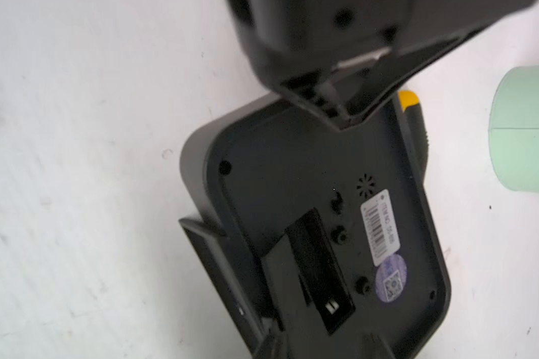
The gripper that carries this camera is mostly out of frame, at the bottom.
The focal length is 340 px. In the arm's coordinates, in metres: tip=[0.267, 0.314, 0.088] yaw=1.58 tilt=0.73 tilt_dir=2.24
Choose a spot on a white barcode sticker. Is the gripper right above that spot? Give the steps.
White barcode sticker: pixel (376, 209)
Where the gripper would land: (257, 297)
Offset right in the picture ≈ 0.063 m
Offset up in the picture ≈ 0.024 m
Picture right, in the arm's axes = (cos(yaw), sin(yaw)) = (cos(1.58), sin(1.58)) = (-0.009, 1.000)
Picture up, in the arm's axes = (-sin(yaw), cos(yaw)) = (-1.000, -0.009)
Move = offset right × picture right + offset up × picture up = 0.063 × (-0.009, 1.000) + 0.024 × (-1.000, -0.009) = (-0.025, 0.063) m
New position = tip + move = (0.267, 0.314) + (-0.025, 0.063) = (0.242, 0.377) m
Length of the move = √((-0.025)² + 0.063²) = 0.068 m
Lined up (within 0.02 m)? 0.068 ≥ 0.02, so no
